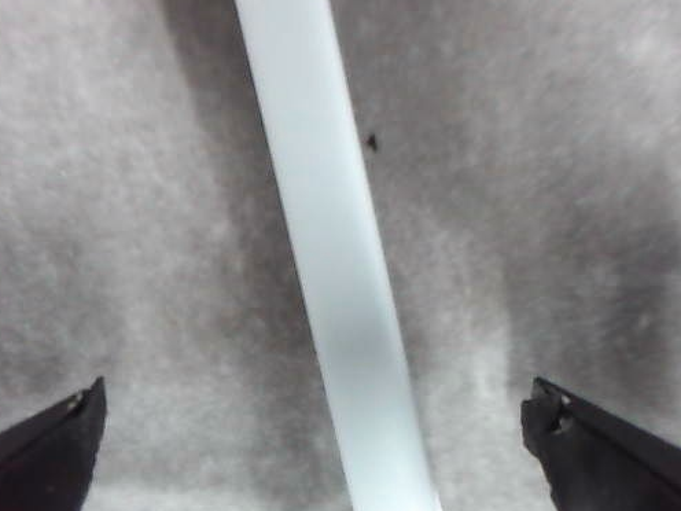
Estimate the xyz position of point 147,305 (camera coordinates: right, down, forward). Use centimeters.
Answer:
(-4.6, 1.2, 14.6)

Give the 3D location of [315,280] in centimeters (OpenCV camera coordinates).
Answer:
(-0.5, 0.5, 13.0)

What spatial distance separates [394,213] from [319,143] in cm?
3.1

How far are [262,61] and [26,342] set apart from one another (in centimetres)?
8.5

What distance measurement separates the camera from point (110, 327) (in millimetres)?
145

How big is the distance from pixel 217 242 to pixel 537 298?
77 mm

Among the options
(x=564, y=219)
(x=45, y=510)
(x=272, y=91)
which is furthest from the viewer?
(x=564, y=219)

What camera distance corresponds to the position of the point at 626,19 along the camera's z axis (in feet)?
0.513

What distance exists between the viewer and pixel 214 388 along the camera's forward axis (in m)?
0.145

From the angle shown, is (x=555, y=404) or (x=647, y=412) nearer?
(x=555, y=404)

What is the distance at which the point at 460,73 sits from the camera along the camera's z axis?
15.4cm

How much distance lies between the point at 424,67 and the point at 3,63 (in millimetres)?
102

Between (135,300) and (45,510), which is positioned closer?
(45,510)

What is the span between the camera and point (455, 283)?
149 mm

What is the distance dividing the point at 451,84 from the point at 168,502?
11.9 cm

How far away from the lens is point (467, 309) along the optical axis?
0.486ft

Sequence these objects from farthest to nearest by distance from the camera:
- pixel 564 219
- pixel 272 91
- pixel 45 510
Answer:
pixel 564 219
pixel 272 91
pixel 45 510

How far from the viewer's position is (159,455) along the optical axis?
0.143m

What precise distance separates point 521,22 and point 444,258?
0.199ft

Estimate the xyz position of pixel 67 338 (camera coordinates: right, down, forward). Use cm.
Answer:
(-6.4, 2.0, 14.5)

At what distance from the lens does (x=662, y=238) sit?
15.2cm

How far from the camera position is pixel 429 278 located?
0.488ft
